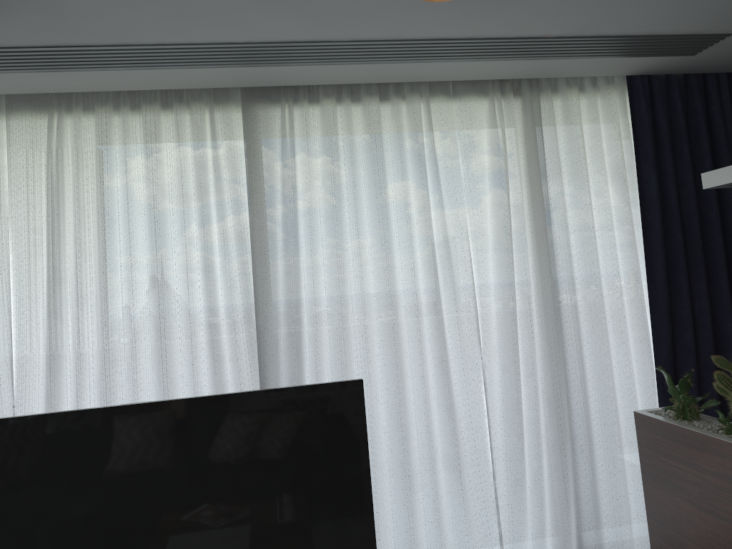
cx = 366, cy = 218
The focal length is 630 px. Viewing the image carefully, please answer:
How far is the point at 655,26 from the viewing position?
2721 mm

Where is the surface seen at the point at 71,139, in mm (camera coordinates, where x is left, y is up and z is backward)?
(1418, 381, -3043)

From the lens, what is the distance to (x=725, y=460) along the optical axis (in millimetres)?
2019

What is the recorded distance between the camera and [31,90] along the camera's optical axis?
9.41 ft

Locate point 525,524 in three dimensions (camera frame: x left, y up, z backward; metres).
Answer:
(-0.78, -1.50, -3.10)

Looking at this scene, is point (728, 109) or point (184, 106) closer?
point (184, 106)

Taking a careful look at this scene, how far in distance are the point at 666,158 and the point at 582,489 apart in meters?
1.78

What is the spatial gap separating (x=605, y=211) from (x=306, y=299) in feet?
5.44

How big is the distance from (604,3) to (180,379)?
2.48 metres

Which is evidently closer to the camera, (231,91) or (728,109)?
(231,91)

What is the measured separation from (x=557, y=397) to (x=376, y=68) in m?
1.87

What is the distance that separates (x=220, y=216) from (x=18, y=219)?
92cm

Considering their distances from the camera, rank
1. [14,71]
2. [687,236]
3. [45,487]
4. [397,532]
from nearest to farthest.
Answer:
[45,487], [14,71], [397,532], [687,236]

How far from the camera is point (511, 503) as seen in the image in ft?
10.3

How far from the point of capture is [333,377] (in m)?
3.08

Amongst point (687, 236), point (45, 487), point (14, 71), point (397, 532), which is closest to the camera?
point (45, 487)

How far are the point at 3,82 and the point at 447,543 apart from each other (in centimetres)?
294

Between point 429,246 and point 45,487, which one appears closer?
point 45,487

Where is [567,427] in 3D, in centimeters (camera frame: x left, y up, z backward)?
(-102, -106, -319)

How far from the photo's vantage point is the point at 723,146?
345 cm

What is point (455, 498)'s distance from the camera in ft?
10.1

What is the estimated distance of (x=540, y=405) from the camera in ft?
10.6

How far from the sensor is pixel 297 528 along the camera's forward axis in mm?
1693
